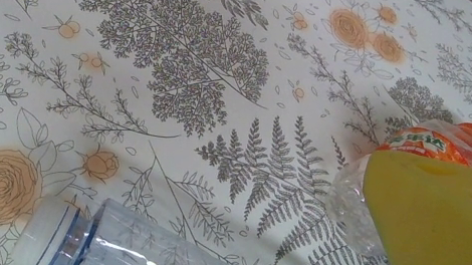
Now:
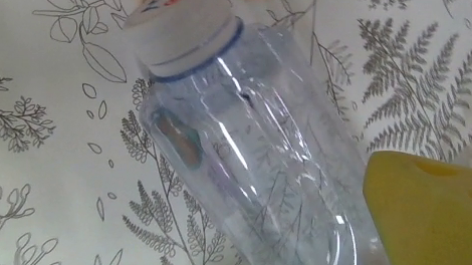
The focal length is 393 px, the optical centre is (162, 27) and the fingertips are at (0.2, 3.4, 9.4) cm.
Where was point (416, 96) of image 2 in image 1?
[273, 175]
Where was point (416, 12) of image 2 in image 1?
[236, 120]
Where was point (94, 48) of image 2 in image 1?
out of view
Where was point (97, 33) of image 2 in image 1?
[9, 262]
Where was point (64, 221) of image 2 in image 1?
out of view
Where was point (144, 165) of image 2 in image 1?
out of view
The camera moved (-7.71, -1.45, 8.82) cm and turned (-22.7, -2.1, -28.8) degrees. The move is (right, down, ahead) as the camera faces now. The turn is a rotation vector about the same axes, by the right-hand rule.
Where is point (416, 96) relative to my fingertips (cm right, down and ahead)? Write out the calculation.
In image 1: (273, 175)
Lens distortion: small
With the camera's turn undone = (273, 175) rotated by (22.7, 2.1, 28.8) degrees = (236, 54)
Disparity in x = 236 - 416 = -180 px
Pixels from centre = 236 - 162 = 74 px
Depth = (focal length × move right - pixels from centre × move ahead) / disparity = (393 × (-7.71) - 74 × 8.82) / (-180) = (-3030.03 - 652.68) / (-180) = -3682.71 / (-180) = 20.5 cm
Right of the camera ≈ 13.5 cm
Down from the camera ≈ 3.6 cm
From the fingertips = (right, down, depth) - fingertips = (13.5, 3.6, 20.5) - (0.2, 3.4, 9.4) = (13.3, 0.2, 11.1) cm
Is that point where the fingertips would close? no
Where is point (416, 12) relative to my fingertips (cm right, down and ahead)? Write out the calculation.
In image 1: (236, 120)
Lens distortion: small
With the camera's turn undone = (236, 120) rotated by (22.7, 2.1, 28.8) degrees = (233, -4)
Disparity in x = 233 - 416 = -183 px
Pixels from centre = 233 - 162 = 71 px
Depth = (focal length × move right - pixels from centre × move ahead) / disparity = (393 × (-7.71) - 71 × 8.82) / (-183) = (-3030.03 - 626.22) / (-183) = -3656.25 / (-183) = 20.0 cm
Right of the camera ≈ 13.1 cm
Down from the camera ≈ -0.8 cm
From the fingertips = (right, down, depth) - fingertips = (13.1, -0.8, 20.0) - (0.2, 3.4, 9.4) = (12.9, -4.2, 10.6) cm
Is that point where the fingertips would close? no
